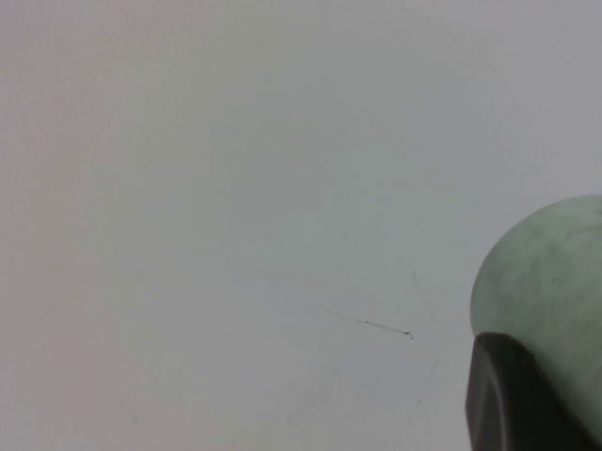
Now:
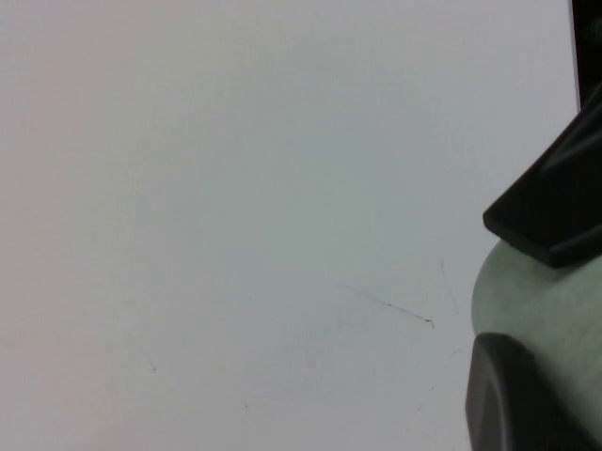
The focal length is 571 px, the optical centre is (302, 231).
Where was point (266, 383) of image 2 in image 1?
[251, 418]
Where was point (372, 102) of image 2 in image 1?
[323, 126]
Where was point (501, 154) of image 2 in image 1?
[455, 161]
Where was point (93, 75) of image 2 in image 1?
[40, 133]
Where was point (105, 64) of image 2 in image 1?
[51, 121]
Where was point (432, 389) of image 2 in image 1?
[418, 401]
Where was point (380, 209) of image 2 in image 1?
[344, 229]
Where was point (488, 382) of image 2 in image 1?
on the gripper
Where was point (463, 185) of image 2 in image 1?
[422, 196]
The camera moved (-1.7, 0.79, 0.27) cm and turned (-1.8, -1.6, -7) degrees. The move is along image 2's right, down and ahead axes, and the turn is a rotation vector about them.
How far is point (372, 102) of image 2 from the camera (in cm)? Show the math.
Same point in image 1: (323, 126)
Lens distortion: small
Corrected for the turn = (323, 126) rotated by (1.8, 1.6, 7) degrees = (353, 112)
Shift in x = 353 - 372 = -19 px
Pixels from centre = 353 - 302 = 51 px
Depth = (focal length × move right - pixels from centre × move ahead) / shift = (571 × (-1.7) - 51 × 0.27) / (-19) = (-970.7 - 13.77) / (-19) = -984.47 / (-19) = 51.8 cm
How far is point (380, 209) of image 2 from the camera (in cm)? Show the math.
Same point in image 1: (344, 229)
Lens distortion: small
Corrected for the turn = (344, 229) rotated by (1.8, 1.6, 7) degrees = (361, 217)
Shift in x = 361 - 380 = -19 px
Pixels from centre = 361 - 302 = 59 px
Depth = (focal length × move right - pixels from centre × move ahead) / shift = (571 × (-1.7) - 59 × 0.27) / (-19) = (-970.7 - 15.93) / (-19) = -986.63 / (-19) = 51.9 cm
